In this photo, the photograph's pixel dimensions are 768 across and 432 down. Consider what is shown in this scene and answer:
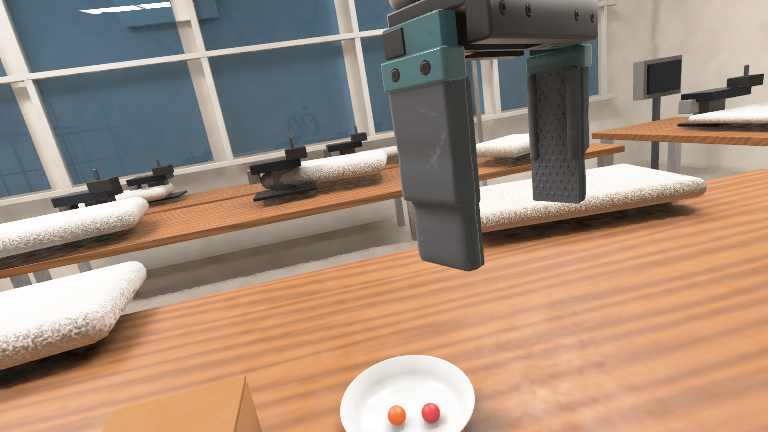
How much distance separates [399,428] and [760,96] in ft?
16.773

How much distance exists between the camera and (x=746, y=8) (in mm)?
3720

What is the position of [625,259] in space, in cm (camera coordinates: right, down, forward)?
(56.9, 10.3, 90.2)

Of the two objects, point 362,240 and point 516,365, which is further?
point 362,240

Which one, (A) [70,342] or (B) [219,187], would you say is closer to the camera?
(A) [70,342]

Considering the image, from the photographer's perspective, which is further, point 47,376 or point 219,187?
point 219,187

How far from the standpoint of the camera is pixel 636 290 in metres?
0.767

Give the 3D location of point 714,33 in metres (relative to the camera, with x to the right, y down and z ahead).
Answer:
(3.490, -1.927, 4.038)

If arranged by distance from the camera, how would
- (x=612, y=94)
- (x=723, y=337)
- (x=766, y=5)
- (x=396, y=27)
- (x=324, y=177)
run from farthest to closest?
(x=612, y=94), (x=766, y=5), (x=324, y=177), (x=723, y=337), (x=396, y=27)

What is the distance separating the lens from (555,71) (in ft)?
0.677

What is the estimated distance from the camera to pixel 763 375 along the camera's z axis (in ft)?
1.699

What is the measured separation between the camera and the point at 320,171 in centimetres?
248.9

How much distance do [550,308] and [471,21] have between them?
2.407 ft

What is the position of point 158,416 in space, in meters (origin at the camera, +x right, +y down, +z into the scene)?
(-0.268, 0.238, 0.454)

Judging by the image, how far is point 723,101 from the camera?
8.576 feet

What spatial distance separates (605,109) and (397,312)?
5.036m

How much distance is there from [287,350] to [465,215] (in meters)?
0.703

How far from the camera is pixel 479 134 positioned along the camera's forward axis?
13.703ft

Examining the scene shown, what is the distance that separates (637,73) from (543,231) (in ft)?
11.536

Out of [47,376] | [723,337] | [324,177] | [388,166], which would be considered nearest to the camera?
[723,337]

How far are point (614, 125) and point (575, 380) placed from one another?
205.65 inches

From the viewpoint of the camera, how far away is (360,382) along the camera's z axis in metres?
0.568

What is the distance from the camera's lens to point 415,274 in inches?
39.62
